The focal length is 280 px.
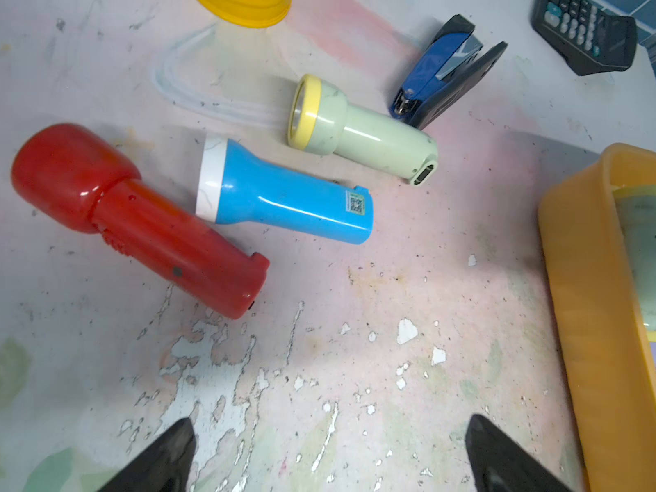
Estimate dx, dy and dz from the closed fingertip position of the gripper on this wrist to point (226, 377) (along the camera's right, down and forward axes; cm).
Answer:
(-6.4, 2.1, 7.6)

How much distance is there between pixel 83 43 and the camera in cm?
18.7

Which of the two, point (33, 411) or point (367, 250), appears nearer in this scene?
point (33, 411)

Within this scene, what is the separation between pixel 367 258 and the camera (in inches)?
8.71

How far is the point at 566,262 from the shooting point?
0.262 meters

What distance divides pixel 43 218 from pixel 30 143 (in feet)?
0.158

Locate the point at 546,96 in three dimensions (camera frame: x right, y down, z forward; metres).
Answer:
(0.289, -0.185, 0.375)

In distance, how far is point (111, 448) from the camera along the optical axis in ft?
0.463

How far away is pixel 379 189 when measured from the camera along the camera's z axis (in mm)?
241

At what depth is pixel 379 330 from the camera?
8.26 inches

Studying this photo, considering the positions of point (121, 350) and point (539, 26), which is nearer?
point (121, 350)

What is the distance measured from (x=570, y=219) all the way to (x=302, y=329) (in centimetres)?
26.9

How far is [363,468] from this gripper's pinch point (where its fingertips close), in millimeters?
127

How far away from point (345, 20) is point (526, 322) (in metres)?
0.324

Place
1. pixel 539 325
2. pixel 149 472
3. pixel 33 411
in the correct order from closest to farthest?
1. pixel 149 472
2. pixel 33 411
3. pixel 539 325

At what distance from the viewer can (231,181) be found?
155 mm

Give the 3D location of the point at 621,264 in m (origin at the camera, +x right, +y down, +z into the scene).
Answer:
(0.235, 0.014, 0.219)

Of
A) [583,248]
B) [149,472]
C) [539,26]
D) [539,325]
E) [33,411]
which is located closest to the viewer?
[149,472]

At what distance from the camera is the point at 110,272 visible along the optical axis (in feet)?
0.529

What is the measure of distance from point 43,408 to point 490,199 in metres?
0.370

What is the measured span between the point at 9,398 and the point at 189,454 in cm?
12.4

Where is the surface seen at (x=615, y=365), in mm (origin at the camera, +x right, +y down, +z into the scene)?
(236, 92, 219)

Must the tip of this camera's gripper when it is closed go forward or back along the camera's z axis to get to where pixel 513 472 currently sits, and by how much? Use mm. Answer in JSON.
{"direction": "back", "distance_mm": 27}

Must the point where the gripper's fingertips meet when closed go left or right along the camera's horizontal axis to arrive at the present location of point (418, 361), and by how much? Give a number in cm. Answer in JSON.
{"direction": "right", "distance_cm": 7.1}

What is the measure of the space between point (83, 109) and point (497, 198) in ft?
1.150

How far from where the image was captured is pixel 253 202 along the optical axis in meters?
0.166

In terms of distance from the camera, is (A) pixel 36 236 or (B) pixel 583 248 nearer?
(A) pixel 36 236
